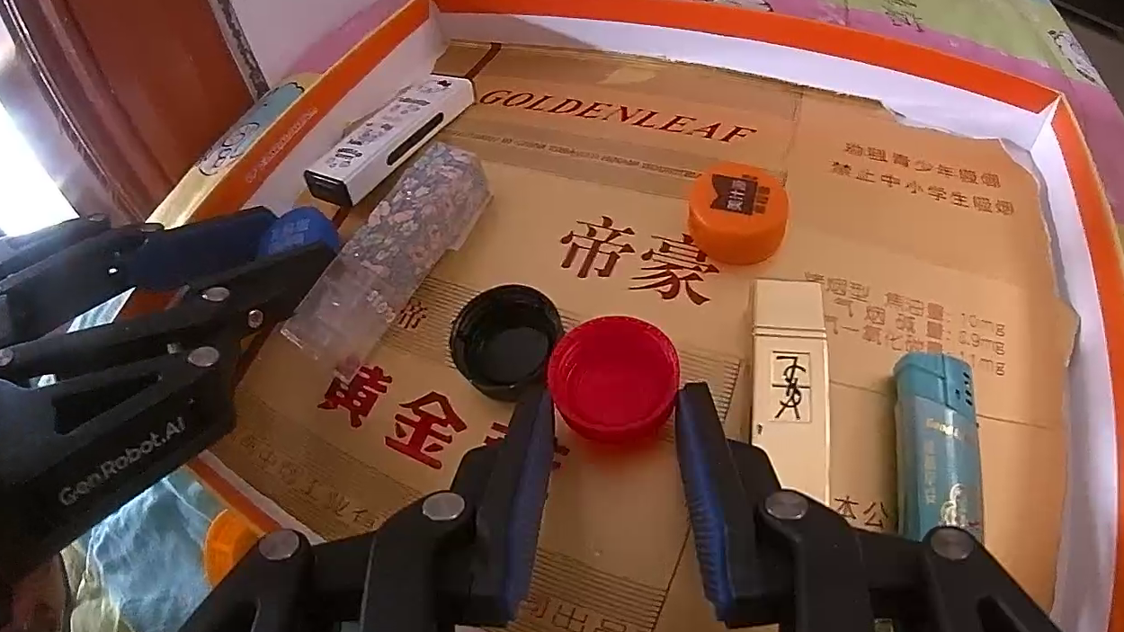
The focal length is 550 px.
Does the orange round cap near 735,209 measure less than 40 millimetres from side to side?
yes

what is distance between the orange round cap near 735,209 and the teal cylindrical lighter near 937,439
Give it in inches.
around 3.3 inches

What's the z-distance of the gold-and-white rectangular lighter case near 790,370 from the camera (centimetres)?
around 12.0 centimetres

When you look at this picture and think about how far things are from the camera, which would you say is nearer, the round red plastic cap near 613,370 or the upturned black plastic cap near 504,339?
the round red plastic cap

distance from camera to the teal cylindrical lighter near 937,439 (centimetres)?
around 11.1 centimetres

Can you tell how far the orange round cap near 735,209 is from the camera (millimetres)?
around 155 millimetres

